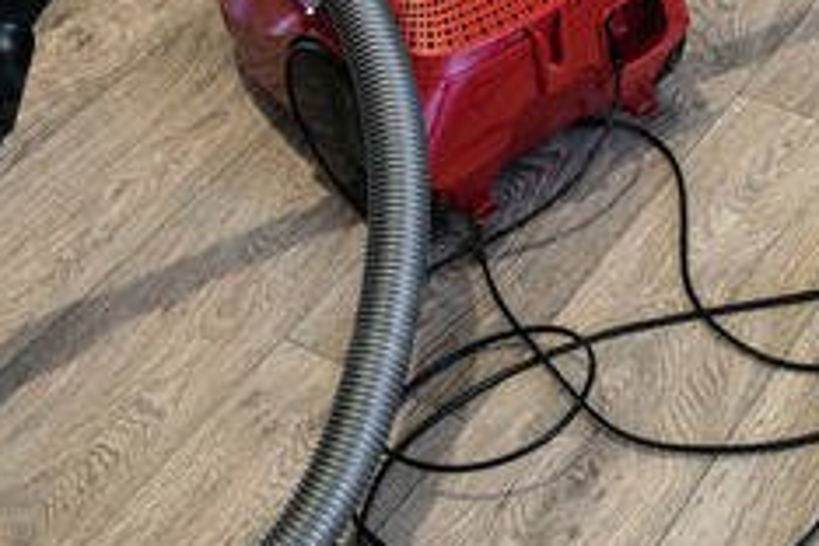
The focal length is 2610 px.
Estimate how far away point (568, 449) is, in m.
1.796
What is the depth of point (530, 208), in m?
1.972
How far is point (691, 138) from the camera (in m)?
2.032
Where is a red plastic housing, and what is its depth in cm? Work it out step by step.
Pixel: (481, 19)
Edge pixels: (222, 5), (687, 29)
Apparent size = sqrt((687 - 222)**2 + (29 - 5)**2) = 466 px
Real size ~ 33.8 cm
Depth = focal length * real size / apparent size = 2610 * 33.8 / 466 = 189.3 cm
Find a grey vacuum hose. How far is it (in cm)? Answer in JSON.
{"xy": [355, 390], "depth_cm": 168.7}
